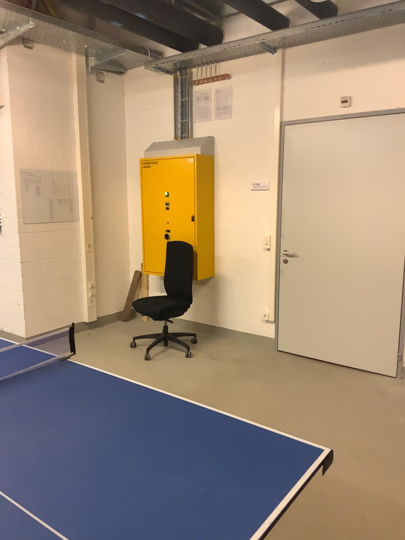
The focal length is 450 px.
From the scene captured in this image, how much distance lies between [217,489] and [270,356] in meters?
3.18

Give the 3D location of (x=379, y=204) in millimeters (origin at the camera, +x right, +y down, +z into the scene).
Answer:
(1493, -498, 3756)

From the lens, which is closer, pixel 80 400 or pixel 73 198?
pixel 80 400

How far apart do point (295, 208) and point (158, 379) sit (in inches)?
79.2

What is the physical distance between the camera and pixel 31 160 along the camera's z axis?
176 inches

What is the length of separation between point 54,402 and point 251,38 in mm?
3830

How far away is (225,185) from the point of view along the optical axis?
15.4ft

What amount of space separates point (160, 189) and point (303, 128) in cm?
164

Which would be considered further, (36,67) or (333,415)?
(36,67)

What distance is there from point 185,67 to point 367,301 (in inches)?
119

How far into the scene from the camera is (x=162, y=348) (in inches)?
179

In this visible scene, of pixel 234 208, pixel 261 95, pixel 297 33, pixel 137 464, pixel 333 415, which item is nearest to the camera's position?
pixel 137 464

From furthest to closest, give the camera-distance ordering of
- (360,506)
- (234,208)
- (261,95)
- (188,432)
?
(234,208), (261,95), (360,506), (188,432)

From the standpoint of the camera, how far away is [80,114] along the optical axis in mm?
4898

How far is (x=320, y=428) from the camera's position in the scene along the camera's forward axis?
3.00 meters

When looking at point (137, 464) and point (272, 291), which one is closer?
point (137, 464)

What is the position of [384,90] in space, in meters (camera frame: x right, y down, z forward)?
(1.48, -1.41, 3.64)

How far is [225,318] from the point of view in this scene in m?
4.94

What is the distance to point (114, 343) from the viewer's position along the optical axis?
4.69 meters

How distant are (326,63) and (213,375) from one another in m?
2.90

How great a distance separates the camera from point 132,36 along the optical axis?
4102 millimetres

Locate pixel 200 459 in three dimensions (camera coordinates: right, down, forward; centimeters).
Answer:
(0, 60, 138)

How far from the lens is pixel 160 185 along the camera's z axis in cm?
485
